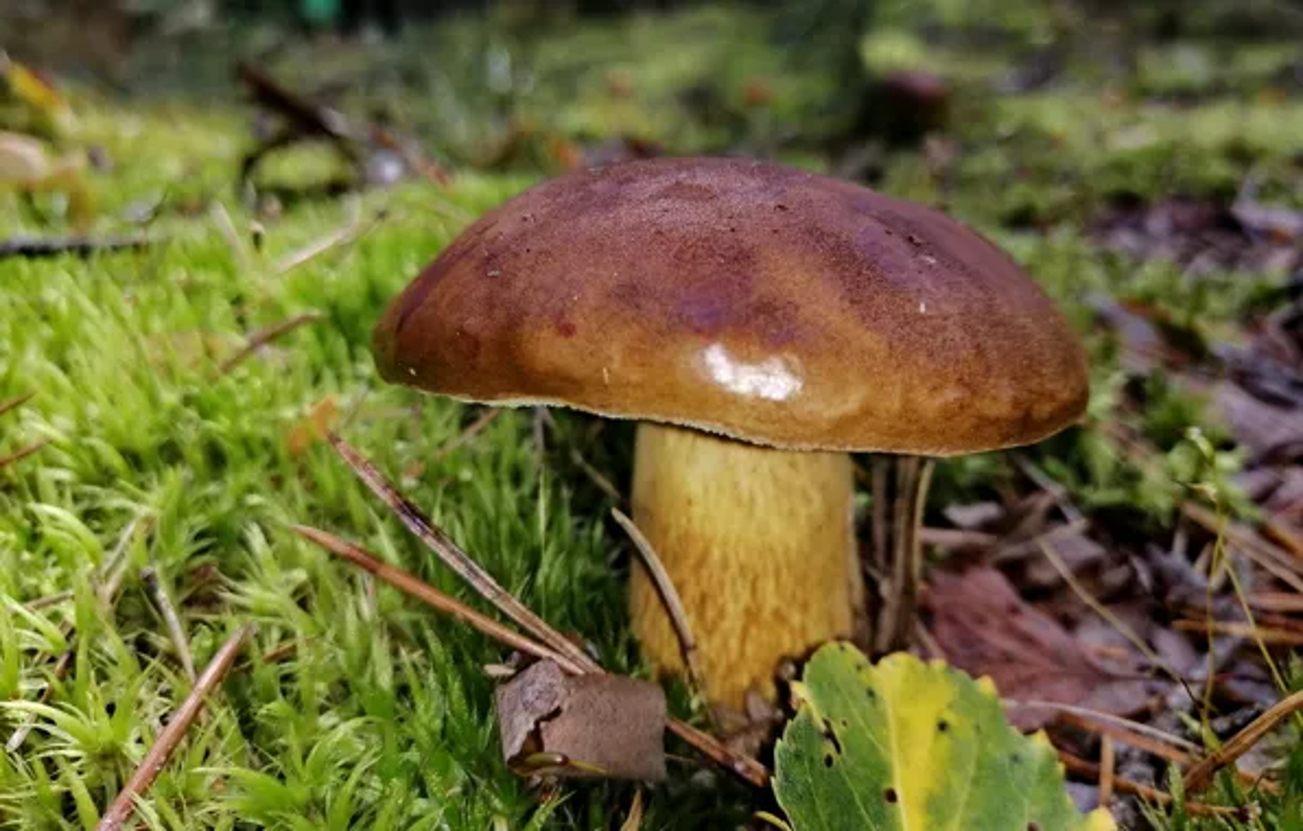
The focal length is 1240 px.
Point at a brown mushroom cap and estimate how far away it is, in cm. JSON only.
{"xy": [744, 315], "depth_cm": 12.2}
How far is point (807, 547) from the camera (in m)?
0.16
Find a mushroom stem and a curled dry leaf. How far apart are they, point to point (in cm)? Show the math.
Mushroom stem: pixel (744, 554), depth ≈ 15.8 cm
Curled dry leaf: pixel (1022, 650), depth ≈ 16.9 cm
Difference across the image ≈ 4.1 cm
Depth difference = 16.9 − 15.8 = 1.1 cm
Distance = √(difference across the image² + depth difference²) = √(4.1² + 1.1²) = 4.2 cm
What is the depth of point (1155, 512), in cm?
18.7
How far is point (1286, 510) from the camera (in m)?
0.19
